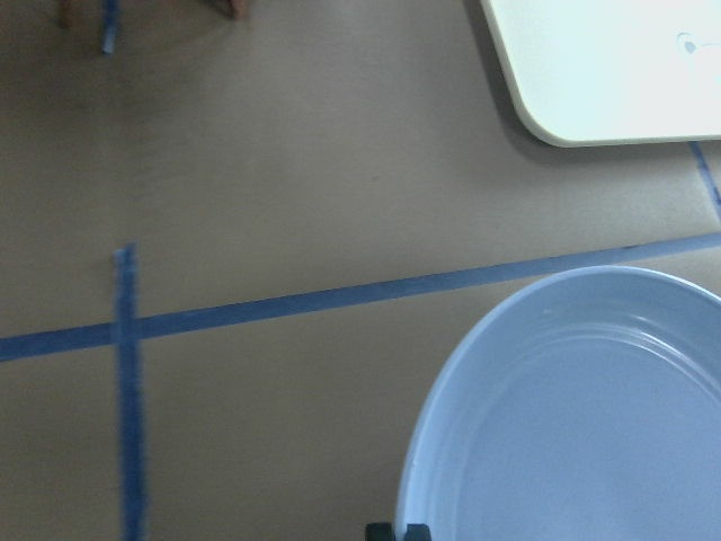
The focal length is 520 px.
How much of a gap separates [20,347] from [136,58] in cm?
15.7

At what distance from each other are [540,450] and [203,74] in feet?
0.818

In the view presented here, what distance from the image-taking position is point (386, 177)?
0.985ft

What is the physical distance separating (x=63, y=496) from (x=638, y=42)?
47.1cm

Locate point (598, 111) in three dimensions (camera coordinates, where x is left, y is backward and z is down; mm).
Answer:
(-167, -367, -114)

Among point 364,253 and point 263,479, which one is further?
point 364,253

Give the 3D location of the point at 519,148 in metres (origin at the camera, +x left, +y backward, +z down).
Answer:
(-0.102, -0.338, -0.081)

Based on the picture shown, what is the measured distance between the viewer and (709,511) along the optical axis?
22.0 cm

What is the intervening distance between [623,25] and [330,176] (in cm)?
28.4

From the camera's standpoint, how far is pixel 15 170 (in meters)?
0.239

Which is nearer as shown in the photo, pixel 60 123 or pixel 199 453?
pixel 199 453

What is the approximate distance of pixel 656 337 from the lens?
23.0cm

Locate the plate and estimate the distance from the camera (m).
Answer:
[586, 427], 0.220 m

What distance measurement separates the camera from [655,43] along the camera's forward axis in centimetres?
41.1

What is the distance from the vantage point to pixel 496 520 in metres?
0.201

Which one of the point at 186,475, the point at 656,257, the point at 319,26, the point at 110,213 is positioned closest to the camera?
the point at 186,475

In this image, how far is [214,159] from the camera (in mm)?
271

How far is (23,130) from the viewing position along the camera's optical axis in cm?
24.6
